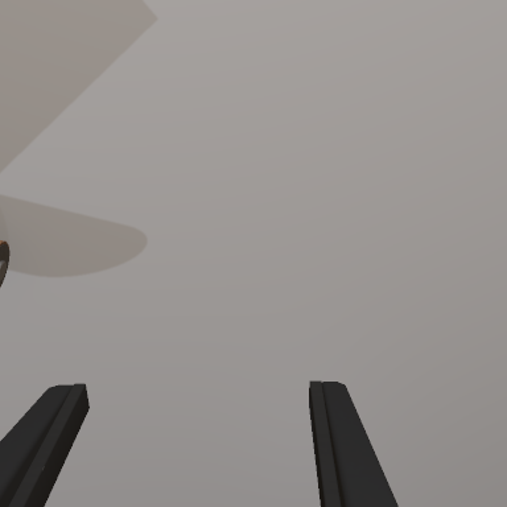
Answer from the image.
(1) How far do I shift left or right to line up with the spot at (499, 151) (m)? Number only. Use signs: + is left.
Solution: -0.082
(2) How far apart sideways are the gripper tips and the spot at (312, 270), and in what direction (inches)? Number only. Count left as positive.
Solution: -1.0
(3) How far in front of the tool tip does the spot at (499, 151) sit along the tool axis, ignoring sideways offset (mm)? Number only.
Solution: 102
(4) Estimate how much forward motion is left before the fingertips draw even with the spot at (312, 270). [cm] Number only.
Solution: 10.0
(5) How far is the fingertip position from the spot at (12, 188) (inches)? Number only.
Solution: 4.6
